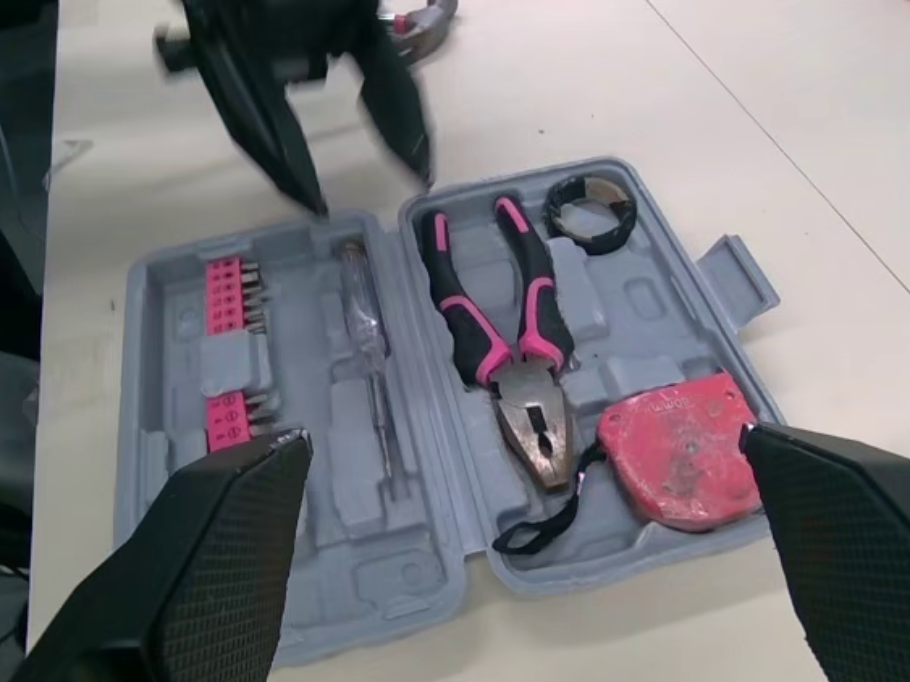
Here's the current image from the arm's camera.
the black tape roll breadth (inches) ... 1.7
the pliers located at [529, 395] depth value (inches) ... 9.8
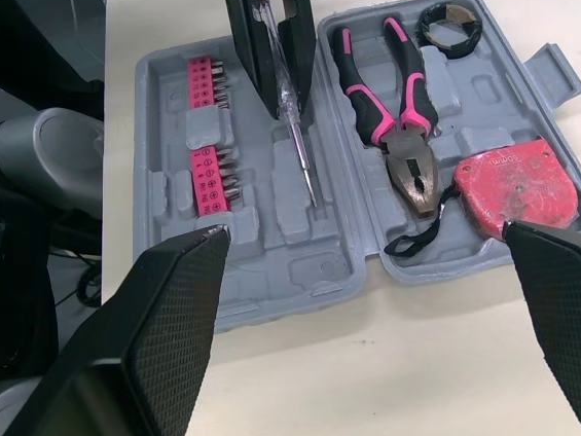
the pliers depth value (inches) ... 9.1
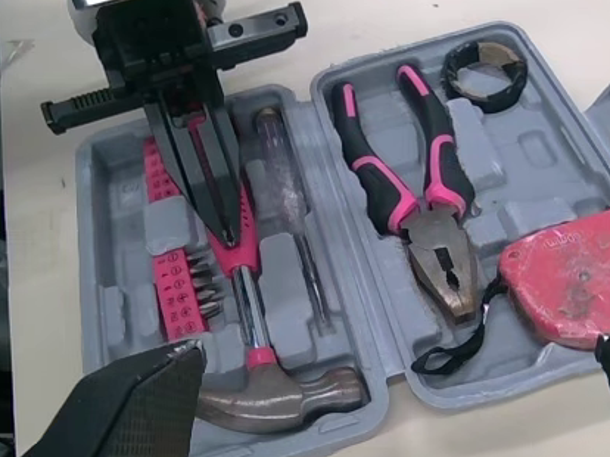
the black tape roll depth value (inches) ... 12.3
